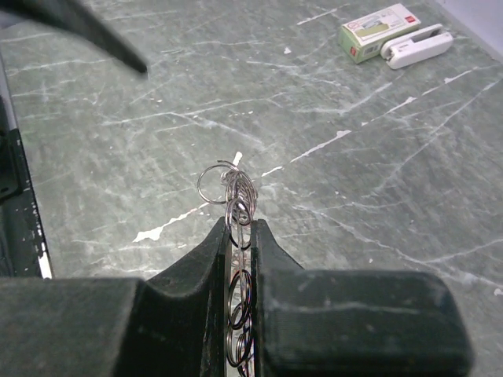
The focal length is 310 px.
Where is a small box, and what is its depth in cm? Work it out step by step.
Pixel: (362, 37)
Edge pixels: (343, 47), (415, 16)
Apparent size = √((415 - 343)² + (47 - 16)²) = 78 px
True size ≈ 11.8 cm
Depth = focal length · true size / apparent size = 310 · 11.8 / 78 = 46.9 cm
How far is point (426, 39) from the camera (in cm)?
46.4
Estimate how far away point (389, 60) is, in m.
0.47
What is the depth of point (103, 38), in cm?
8.3
